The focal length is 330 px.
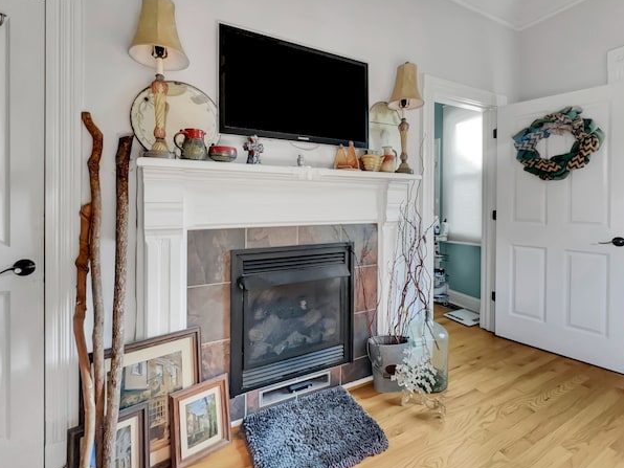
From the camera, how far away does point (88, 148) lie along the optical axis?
1.46 meters

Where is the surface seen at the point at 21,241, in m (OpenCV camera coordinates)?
(-1.22, 0.03, 1.37)

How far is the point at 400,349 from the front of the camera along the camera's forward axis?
2.13 meters

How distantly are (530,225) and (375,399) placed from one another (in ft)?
6.45

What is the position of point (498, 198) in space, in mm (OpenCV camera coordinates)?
(1671, -316, 3029)

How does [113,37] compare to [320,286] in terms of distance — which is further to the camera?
[320,286]

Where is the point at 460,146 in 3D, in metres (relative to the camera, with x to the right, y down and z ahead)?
(1.75, -1.04, 3.99)

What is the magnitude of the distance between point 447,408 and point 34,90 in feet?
8.55

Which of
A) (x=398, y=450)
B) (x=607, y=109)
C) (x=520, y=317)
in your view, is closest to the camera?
(x=398, y=450)

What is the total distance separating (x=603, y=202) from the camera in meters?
2.47

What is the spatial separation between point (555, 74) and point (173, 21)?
310cm

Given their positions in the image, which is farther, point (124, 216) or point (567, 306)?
point (567, 306)

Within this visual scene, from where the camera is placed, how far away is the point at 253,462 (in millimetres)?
1497

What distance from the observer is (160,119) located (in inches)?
58.1

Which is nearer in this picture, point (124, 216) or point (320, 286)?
point (124, 216)

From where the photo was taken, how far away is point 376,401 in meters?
2.04

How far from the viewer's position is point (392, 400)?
205 centimetres

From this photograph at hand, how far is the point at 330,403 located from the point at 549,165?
2.43 metres

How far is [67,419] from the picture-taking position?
4.75ft

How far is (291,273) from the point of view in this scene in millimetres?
1931

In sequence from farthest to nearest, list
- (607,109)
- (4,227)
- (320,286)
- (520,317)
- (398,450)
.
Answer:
(520,317) → (607,109) → (320,286) → (398,450) → (4,227)

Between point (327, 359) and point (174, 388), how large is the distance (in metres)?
0.91

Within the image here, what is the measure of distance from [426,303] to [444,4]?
2.27 meters
